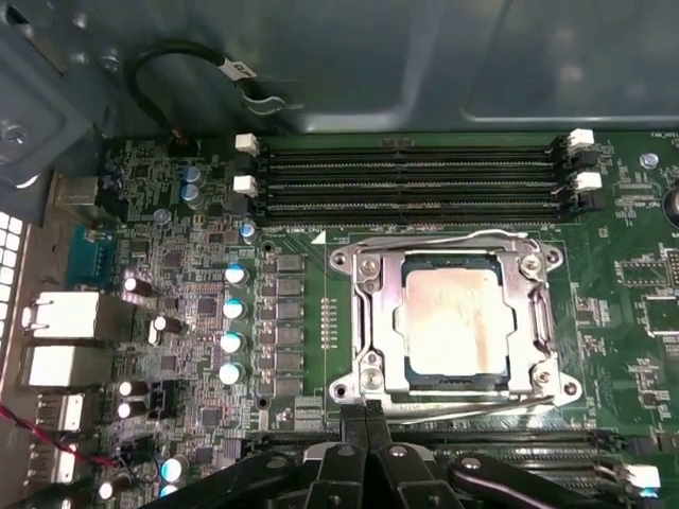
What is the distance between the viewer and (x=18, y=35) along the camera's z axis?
0.12 m

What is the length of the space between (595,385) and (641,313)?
38 mm

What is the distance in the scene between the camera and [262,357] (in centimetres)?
17.6

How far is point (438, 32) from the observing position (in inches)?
5.72

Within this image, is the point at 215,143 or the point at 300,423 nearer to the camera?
the point at 300,423

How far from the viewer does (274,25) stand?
144 mm

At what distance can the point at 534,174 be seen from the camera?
19.1cm

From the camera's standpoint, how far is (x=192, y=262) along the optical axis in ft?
0.62

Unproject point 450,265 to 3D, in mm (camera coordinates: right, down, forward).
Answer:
(48, 3, 180)

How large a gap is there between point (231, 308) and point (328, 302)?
4.0 cm

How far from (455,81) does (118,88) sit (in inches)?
5.26

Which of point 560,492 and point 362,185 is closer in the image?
point 560,492

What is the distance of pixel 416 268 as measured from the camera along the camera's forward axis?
0.18 m

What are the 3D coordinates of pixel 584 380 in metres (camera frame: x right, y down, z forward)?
(0.102, 0.050, 0.172)

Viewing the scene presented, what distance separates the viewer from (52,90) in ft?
0.43

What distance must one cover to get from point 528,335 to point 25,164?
0.20 m

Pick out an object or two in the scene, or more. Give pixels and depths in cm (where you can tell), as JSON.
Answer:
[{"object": "green motherboard", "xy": [308, 317], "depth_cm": 18.1}, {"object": "thin wire lever", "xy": [488, 231]}, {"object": "cpu cover", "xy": [388, 317], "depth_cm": 17.4}]

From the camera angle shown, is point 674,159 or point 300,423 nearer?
point 300,423
